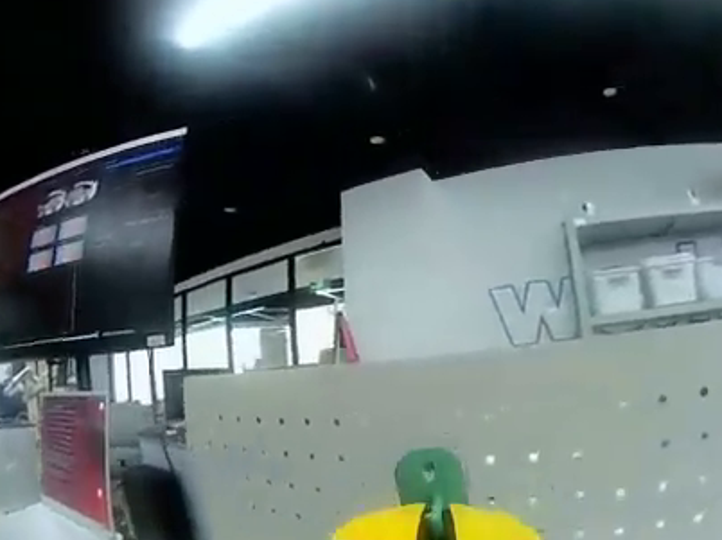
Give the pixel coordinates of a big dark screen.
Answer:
(76,246)

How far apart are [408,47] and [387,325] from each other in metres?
1.909

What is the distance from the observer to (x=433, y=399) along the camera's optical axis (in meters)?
0.211

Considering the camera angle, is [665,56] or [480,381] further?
[665,56]

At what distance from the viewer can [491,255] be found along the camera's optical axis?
268.4 cm

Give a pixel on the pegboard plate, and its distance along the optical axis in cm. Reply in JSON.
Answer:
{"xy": [695, 479], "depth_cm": 12.2}

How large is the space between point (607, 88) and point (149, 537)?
4.161 meters

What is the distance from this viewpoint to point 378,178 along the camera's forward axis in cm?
311.8

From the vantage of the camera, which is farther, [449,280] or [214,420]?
[449,280]

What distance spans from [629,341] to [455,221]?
2.800 m

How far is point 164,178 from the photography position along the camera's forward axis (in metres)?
0.541

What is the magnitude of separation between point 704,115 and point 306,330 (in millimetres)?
4238

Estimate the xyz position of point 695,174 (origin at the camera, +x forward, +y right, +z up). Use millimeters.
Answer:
(1971, 2422, 857)

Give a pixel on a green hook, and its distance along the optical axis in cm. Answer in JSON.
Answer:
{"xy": [430, 476], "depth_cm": 11.9}

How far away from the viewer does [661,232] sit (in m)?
1.905

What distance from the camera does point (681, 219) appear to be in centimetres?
165.9

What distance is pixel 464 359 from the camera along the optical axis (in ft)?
0.678

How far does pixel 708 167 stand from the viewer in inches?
75.44

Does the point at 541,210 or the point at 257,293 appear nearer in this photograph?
the point at 541,210

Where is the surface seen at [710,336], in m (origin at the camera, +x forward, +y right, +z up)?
(0.137, 0.185, -0.028)
